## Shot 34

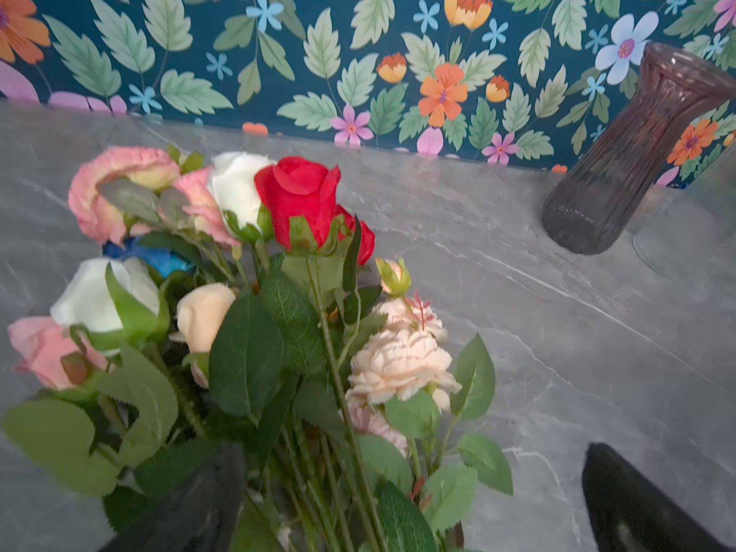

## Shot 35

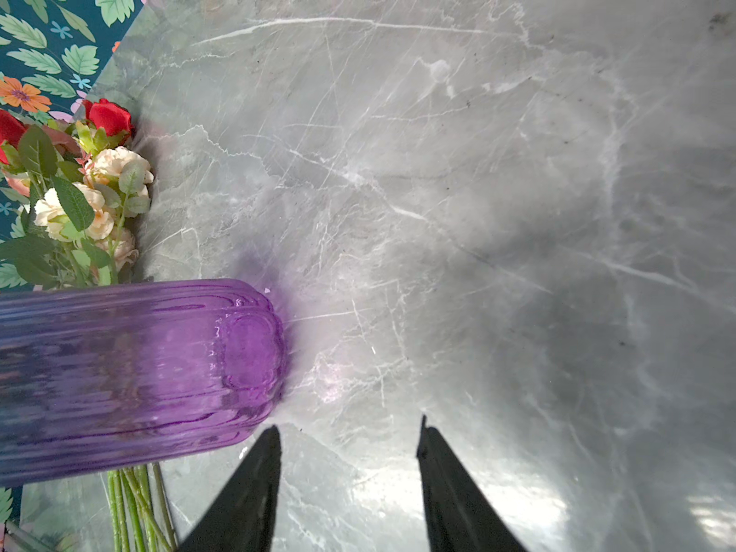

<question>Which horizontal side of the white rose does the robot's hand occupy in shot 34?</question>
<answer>right</answer>
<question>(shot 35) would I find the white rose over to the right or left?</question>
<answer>left</answer>
